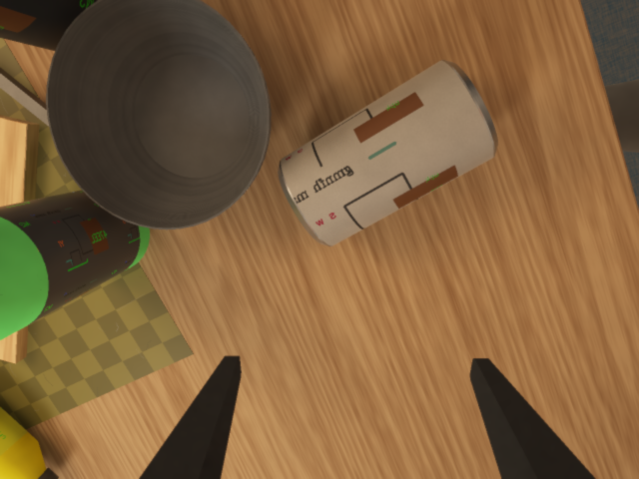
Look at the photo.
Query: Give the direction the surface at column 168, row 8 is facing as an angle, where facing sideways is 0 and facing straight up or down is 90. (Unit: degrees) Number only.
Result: 21
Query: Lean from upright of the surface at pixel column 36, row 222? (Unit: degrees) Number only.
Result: 0
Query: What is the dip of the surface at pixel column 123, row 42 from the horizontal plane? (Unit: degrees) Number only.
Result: 59
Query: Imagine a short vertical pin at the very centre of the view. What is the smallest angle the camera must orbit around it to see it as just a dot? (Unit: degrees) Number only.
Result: 15
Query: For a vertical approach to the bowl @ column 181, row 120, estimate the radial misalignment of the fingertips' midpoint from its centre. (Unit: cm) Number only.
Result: 15.5
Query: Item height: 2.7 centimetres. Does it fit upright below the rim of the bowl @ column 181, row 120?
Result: Yes.
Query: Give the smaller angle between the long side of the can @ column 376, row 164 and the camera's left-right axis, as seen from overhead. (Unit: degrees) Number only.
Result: 31
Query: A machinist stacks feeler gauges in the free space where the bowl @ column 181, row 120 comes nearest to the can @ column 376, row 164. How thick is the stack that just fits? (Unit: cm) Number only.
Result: 1.0
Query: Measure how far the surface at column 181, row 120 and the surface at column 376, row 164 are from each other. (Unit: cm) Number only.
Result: 15.4
